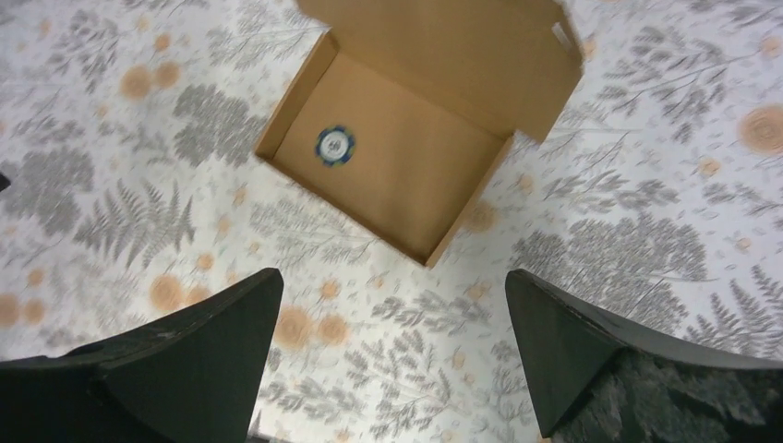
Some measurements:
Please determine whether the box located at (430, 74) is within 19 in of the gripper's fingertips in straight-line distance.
yes
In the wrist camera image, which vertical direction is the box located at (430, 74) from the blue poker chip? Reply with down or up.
up
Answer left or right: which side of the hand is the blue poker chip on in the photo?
left
